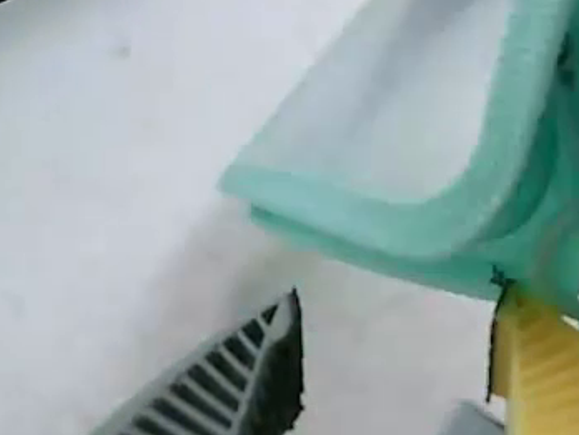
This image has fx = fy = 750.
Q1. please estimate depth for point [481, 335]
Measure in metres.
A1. around 0.279 m

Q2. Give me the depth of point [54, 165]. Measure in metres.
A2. around 0.382 m

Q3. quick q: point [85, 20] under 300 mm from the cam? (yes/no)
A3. no

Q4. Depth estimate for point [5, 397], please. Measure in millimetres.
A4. around 305 mm

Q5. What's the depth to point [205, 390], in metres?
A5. around 0.107 m

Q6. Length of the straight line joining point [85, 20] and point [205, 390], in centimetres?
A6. around 39.1 cm

